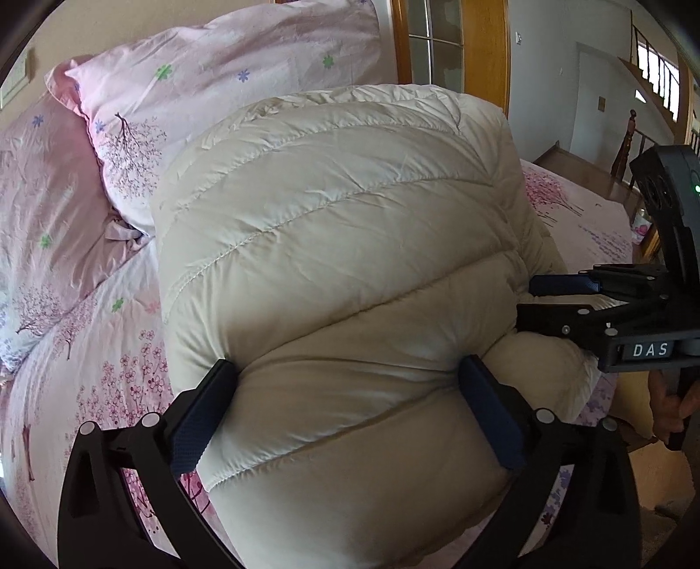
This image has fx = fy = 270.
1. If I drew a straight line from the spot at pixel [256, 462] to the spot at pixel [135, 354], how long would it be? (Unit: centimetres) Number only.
22.0
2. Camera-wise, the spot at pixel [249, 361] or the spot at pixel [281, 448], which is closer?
spot at pixel [281, 448]
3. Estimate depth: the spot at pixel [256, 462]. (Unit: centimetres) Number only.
8.0
